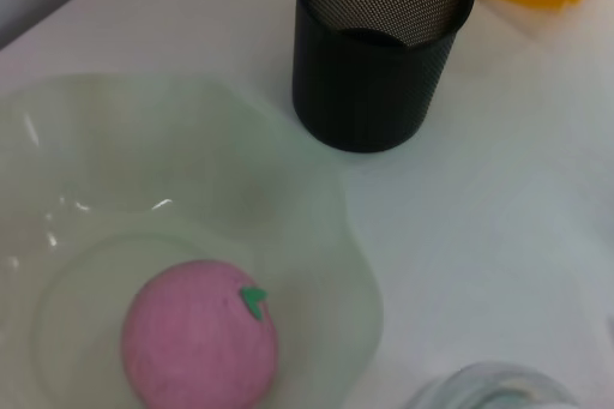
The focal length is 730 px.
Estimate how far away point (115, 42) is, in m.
0.415
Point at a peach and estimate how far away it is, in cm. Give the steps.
Pixel: (202, 334)
Edges: (121, 334), (276, 334)
Size in the image = 276 - 121 = 155 px
Physical size ~ 6.3 cm
Distance from the camera = focal length * physical size / size in the image = 730 * 6.3 / 155 = 29.7 cm
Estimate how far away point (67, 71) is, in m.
0.404
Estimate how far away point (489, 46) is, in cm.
44.6
